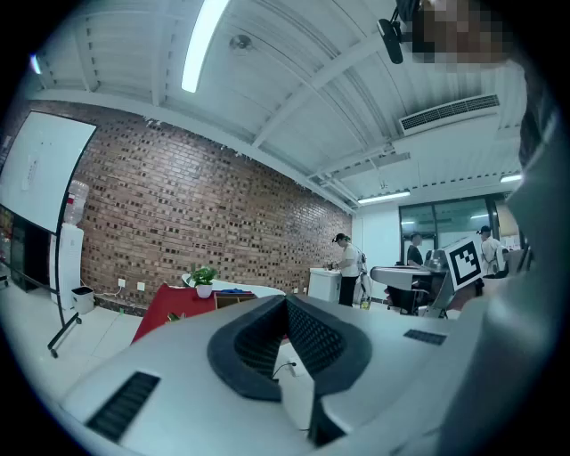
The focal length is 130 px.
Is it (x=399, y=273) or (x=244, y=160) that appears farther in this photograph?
(x=244, y=160)

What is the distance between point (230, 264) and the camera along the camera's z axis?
74.06 inches

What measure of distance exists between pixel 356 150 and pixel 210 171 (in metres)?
2.68

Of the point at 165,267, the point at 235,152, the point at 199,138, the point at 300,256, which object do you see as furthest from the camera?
the point at 300,256

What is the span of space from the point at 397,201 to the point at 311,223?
126.60 inches

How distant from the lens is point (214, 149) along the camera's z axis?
1.84m

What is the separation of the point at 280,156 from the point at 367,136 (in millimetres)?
1806

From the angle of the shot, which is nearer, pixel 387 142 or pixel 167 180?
pixel 167 180

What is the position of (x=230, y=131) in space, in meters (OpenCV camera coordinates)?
(-1.046, -1.759, 2.113)

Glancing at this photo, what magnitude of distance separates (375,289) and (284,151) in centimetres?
436.8

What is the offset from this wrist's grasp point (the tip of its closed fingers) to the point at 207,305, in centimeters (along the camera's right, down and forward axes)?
(-44.0, 38.7, 50.1)

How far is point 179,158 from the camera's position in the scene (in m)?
1.51

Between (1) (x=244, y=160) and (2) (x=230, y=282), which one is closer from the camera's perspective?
(2) (x=230, y=282)

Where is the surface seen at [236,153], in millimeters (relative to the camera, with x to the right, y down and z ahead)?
(-859, -1240, 2090)

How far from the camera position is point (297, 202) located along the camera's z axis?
2878 millimetres

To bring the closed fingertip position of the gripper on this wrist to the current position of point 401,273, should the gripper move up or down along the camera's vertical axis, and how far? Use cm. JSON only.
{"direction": "down", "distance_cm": 2.8}

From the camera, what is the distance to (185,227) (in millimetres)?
1542

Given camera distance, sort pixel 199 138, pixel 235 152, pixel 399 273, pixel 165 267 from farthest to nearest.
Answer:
pixel 235 152 → pixel 199 138 → pixel 165 267 → pixel 399 273

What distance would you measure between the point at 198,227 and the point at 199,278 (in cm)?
117.8

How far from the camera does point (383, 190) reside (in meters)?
3.52

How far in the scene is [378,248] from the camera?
3.79 meters

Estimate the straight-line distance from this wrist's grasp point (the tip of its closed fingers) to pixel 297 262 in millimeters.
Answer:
2756

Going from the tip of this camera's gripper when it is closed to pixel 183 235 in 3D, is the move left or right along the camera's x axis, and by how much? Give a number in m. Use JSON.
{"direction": "left", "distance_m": 1.349}

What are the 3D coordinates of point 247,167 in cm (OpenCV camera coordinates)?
(-68.3, -100.6, 220.0)

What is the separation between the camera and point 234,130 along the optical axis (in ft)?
7.05

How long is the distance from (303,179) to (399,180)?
260.7 cm

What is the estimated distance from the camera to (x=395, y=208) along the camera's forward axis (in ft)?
12.11
